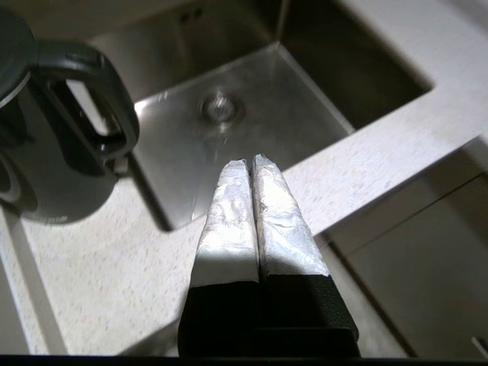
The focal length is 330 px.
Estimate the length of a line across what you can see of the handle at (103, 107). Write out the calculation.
Physical size ≈ 13.0 cm
Endpoints: (54, 41), (133, 147)
Apparent size = √((133 - 54)² + (147 - 41)²) = 132 px
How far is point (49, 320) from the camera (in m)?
0.38
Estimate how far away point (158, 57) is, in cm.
66.4
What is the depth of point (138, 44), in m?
0.62
